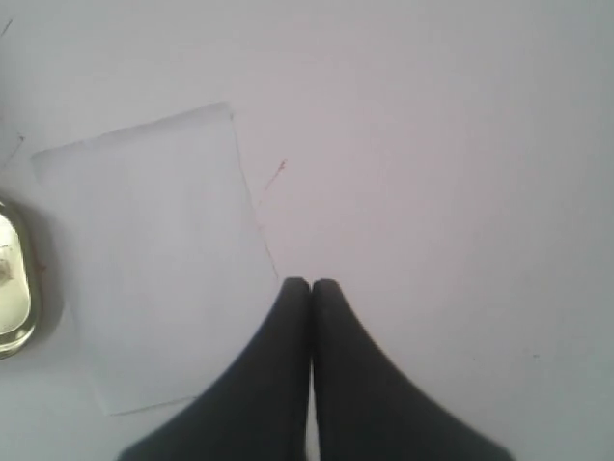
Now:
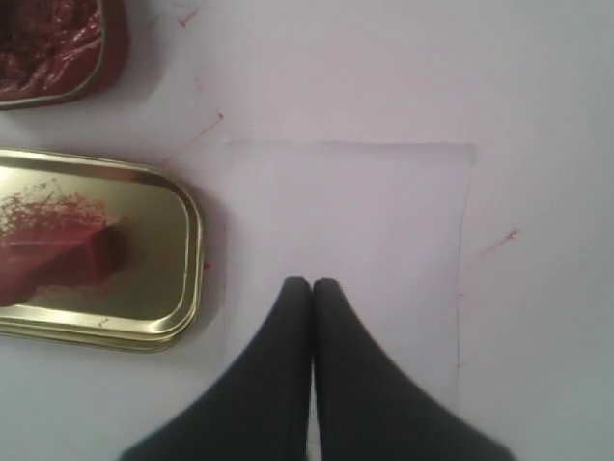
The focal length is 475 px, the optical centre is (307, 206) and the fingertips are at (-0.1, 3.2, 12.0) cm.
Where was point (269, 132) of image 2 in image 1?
[64, 139]
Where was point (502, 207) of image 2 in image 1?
[266, 146]
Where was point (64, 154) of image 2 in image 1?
out of view
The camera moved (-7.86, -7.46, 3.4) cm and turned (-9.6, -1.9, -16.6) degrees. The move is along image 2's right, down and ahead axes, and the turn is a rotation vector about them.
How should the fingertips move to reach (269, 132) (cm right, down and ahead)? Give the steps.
Match in image 1: (64, 139)
Lens distortion: small
Corrected for the turn = (64, 139) rotated by (9.6, 1.9, 16.6) degrees = (113, -10)
Disparity in x = 113 − 269 = -156 px
Pixels from centre = 113 − 307 = -194 px
Depth = (focal length × move right − pixels from centre × move ahead) ÷ disparity = (475 × (-7.86) − (-194) × 3.4) ÷ (-156) = (-3733.5 − (-659.6)) ÷ (-156) = -3073.9 ÷ (-156) = 19.7 cm
Right of the camera = (x − centre x) × depth ÷ focal length = (269 − 307) × 19.7 ÷ 475 = -1.6 cm
Down from the camera = (y − centre y) × depth ÷ focal length = (132 − 206) × 19.7 ÷ 475 = -3.1 cm
Offset = (right, down, depth) − fingertips = (-1.6, -3.1, 19.7) − (-0.1, 3.2, 12.0) = (-1.5, -6.3, 7.7) cm
Between the fingers? no
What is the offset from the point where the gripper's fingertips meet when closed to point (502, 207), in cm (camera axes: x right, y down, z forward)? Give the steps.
Match in image 1: (266, 146)
Lens distortion: small
Corrected for the turn = (266, 146) rotated by (9.6, 1.9, 16.6) degrees = (312, 56)
Disparity in x = 312 − 502 = -190 px
Pixels from centre = 312 − 307 = 5 px
Depth = (focal length × move right − pixels from centre × move ahead) ÷ disparity = (475 × (-7.86) − 5 × 3.4) ÷ (-190) = (-3733.5 − 17) ÷ (-190) = -3750.5 ÷ (-190) = 19.7 cm
Right of the camera = (x − centre x) × depth ÷ focal length = (502 − 307) × 19.7 ÷ 475 = 8.1 cm
Down from the camera = (y − centre y) × depth ÷ focal length = (207 − 206) × 19.7 ÷ 475 = 0.0 cm
Offset = (right, down, depth) − fingertips = (8.1, 0.0, 19.7) − (-0.1, 3.2, 12.0) = (8.2, -3.2, 7.7) cm
Between the fingers? no
